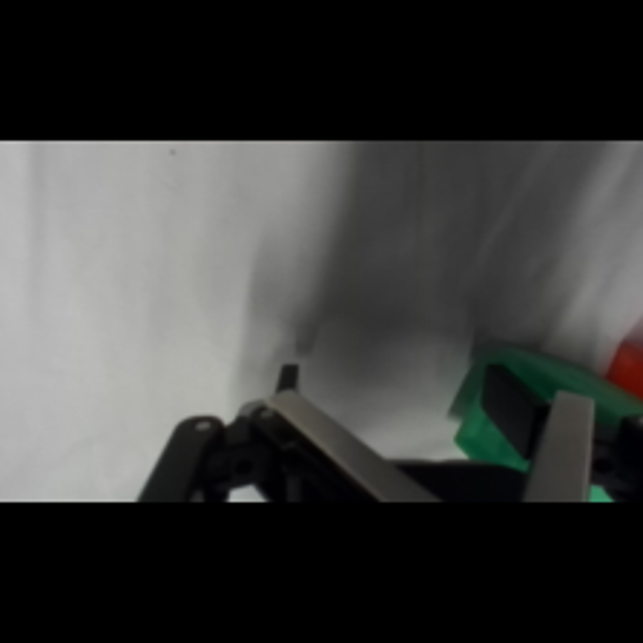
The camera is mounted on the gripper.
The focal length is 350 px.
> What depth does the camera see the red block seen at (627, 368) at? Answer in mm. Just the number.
171
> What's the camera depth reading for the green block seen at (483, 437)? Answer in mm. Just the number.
158
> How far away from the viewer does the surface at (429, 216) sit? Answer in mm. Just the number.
159
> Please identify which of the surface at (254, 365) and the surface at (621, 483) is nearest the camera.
surface at (621, 483)
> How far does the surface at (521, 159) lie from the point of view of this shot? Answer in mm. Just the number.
151
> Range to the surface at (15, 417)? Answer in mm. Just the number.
196
